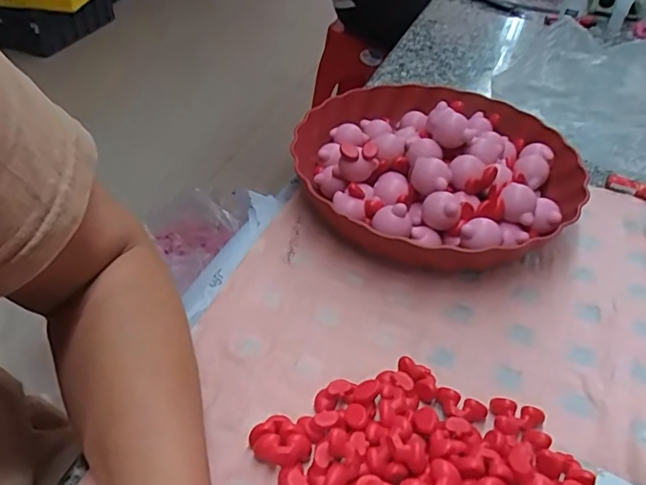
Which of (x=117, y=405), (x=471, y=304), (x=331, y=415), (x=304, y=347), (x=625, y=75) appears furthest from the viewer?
(x=625, y=75)

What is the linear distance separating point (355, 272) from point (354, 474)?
16.3 centimetres

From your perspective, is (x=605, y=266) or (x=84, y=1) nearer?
(x=605, y=266)

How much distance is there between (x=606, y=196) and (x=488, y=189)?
5.94 inches

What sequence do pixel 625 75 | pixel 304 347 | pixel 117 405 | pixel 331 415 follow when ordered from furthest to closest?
pixel 625 75, pixel 304 347, pixel 331 415, pixel 117 405

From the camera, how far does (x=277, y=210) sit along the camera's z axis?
47.1 centimetres

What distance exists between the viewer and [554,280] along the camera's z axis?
1.377 ft

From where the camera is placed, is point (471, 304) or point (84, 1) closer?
point (471, 304)

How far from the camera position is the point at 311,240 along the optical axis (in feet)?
1.432

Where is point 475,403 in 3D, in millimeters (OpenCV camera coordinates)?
(91, 96, 321)

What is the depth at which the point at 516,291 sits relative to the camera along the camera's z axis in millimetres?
407

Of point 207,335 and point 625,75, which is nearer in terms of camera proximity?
point 207,335

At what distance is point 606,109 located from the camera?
609 millimetres

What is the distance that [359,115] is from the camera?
542 millimetres

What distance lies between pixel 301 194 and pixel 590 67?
0.374m

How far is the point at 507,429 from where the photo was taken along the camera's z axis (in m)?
0.313

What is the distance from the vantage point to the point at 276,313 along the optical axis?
379mm

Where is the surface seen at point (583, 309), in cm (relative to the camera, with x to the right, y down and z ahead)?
(19.2, 4.9, 39.6)

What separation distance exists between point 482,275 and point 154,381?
0.257 metres

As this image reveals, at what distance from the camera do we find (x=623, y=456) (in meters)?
0.315

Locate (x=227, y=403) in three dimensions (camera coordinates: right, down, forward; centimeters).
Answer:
(-5.9, 9.9, 32.9)

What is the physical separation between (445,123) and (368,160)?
83 millimetres

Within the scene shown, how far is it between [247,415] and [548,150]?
34.5cm
